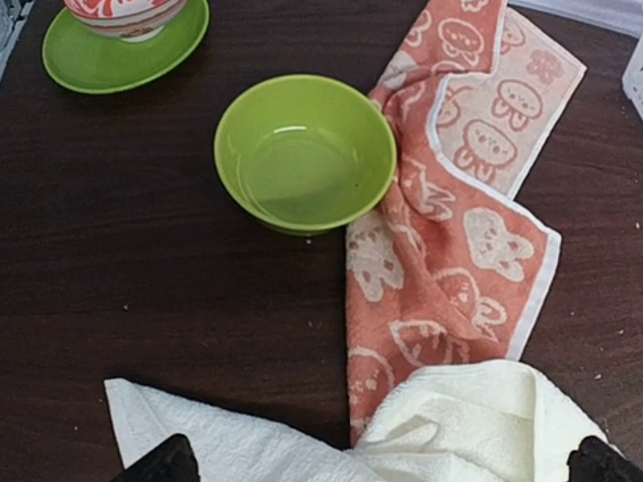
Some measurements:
Query: Which is positioned closer to the gripper's fingertips, the white towel at (458, 461) or the green bowl at (305, 147)?
Result: white towel
Query: Assuming the gripper stays put, which way should the orange towel at (452, 264) be moved to align with it? Answer left or right.
Result: left
Query: For reaching the white towel at (458, 461), does the orange towel at (452, 264) go up or down in the picture?
Result: down
